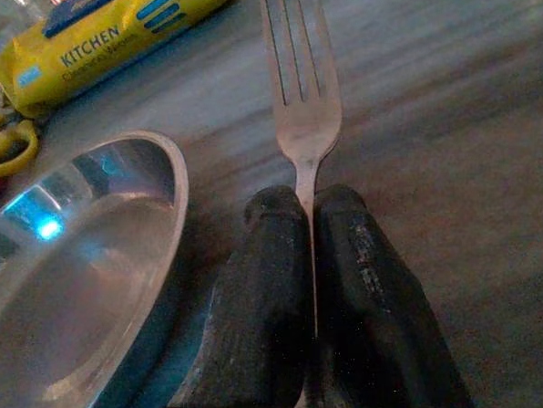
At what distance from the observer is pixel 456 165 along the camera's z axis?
0.339 ft

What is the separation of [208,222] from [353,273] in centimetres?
8.6

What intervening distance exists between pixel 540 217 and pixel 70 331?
16.8 centimetres

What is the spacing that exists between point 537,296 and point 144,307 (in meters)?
0.091

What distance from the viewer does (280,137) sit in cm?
13.5

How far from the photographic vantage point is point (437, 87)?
125 millimetres

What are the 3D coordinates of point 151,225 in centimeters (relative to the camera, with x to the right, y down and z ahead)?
(-5.3, 1.0, 16.3)

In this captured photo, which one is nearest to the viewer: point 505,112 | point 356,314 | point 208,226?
point 356,314

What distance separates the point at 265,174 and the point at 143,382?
76mm

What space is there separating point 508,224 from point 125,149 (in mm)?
146

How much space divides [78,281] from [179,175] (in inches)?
3.39

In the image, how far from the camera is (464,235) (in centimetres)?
9.0

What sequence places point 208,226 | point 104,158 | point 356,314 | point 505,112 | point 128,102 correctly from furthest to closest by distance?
1. point 128,102
2. point 104,158
3. point 208,226
4. point 505,112
5. point 356,314

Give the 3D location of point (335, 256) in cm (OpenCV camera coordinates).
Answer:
(1.2, 1.0, 7.1)

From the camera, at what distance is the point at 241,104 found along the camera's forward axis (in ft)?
0.603

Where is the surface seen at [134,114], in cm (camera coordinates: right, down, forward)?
(-9.3, -6.1, 24.9)

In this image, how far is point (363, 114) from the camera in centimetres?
13.2

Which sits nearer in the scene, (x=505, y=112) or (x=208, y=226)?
(x=505, y=112)

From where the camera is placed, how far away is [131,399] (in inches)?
4.10

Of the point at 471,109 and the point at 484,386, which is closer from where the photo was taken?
the point at 484,386

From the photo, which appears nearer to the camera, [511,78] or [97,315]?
[511,78]

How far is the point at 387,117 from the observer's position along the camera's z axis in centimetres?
12.7

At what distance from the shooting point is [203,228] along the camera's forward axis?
0.466 feet
